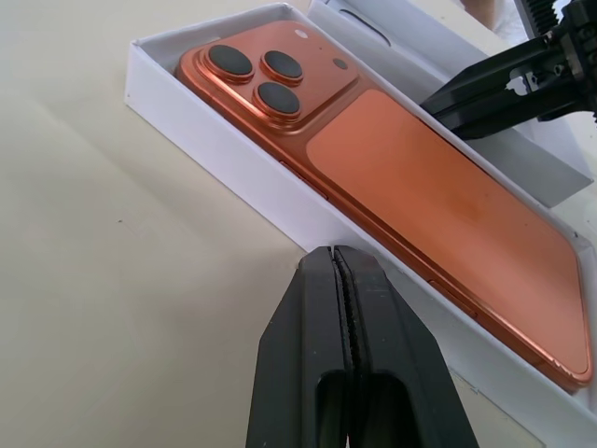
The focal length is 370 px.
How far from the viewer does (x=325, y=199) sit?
0.103 m

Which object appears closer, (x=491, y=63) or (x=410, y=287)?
(x=410, y=287)

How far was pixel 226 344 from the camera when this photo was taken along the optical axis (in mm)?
87

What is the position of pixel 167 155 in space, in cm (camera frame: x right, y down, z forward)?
(-4.1, -2.1, 11.5)

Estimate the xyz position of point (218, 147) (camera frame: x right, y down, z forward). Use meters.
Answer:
(-0.024, -0.022, 0.110)

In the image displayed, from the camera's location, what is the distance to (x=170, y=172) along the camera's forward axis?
0.111m

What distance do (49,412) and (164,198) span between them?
2.22 inches

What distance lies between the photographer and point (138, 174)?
4.16 inches

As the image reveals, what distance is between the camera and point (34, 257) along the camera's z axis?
0.081 metres

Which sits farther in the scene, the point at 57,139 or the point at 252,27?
the point at 252,27

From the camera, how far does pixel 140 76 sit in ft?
0.362

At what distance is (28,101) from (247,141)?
6.3cm

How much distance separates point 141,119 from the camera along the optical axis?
119mm

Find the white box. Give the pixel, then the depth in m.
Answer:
[234,178], 0.113 m

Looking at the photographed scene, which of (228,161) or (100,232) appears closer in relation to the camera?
(100,232)

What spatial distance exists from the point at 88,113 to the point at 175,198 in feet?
0.126

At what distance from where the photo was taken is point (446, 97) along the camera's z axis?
162 mm

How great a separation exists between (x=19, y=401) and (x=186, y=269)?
41mm
